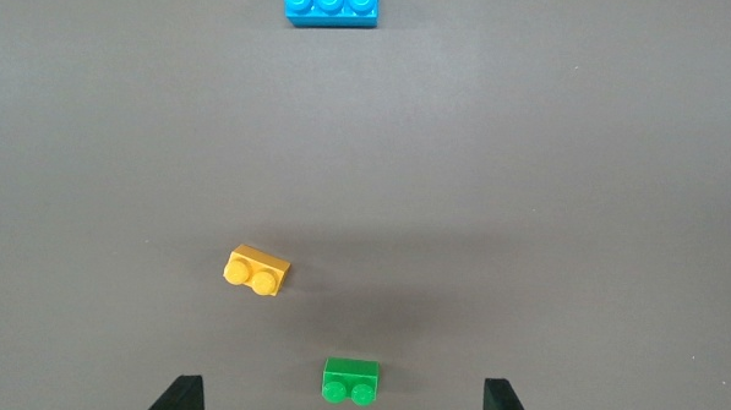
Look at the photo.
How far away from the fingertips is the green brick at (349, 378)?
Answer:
398 millimetres
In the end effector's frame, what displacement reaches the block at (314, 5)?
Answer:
Left by 53 millimetres, up by 241 millimetres, forward by 338 millimetres
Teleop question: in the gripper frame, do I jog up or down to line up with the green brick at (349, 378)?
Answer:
Down
